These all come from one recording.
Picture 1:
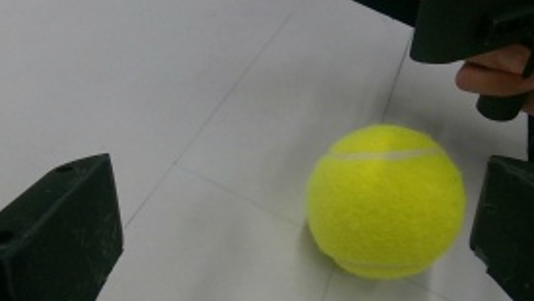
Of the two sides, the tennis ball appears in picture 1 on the right.
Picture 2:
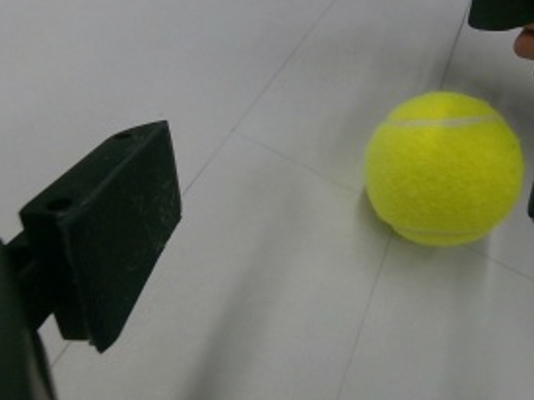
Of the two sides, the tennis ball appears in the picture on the right.
